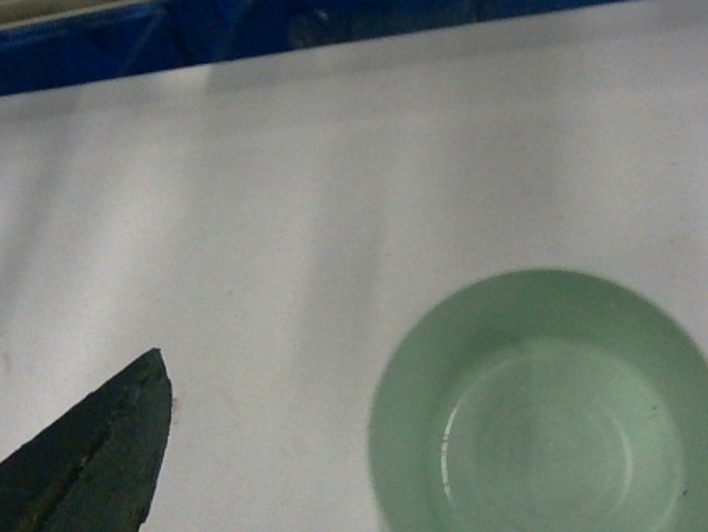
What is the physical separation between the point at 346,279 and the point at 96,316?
0.14 metres

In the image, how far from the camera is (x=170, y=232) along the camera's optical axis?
38.3cm

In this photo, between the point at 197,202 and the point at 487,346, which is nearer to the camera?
the point at 487,346

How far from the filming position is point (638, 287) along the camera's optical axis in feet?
0.91

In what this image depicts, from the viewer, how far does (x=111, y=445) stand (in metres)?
0.08

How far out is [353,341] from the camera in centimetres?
31.0

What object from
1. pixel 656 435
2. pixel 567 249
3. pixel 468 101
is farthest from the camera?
pixel 468 101

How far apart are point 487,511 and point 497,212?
0.14 meters

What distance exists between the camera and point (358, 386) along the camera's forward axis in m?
0.30

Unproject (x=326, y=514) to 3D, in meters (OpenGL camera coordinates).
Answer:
(-0.011, -0.099, -0.276)

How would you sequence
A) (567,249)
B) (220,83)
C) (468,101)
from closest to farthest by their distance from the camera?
(567,249) → (468,101) → (220,83)

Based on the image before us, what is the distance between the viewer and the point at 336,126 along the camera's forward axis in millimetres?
379

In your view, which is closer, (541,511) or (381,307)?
(541,511)

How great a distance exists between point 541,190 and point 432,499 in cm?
14.9

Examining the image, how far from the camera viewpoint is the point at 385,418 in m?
0.24

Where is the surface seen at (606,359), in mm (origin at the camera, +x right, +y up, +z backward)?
(98, -36, -258)

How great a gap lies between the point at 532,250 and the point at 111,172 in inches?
10.65

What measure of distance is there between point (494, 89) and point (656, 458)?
20.3 cm

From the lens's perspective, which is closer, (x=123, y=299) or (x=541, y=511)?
(x=541, y=511)

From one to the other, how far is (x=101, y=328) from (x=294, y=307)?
11.3 centimetres

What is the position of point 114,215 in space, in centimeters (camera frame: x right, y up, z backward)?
(-14.3, 3.1, -40.7)

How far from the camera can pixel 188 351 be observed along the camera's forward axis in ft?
1.11

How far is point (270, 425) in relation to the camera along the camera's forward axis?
0.996 feet
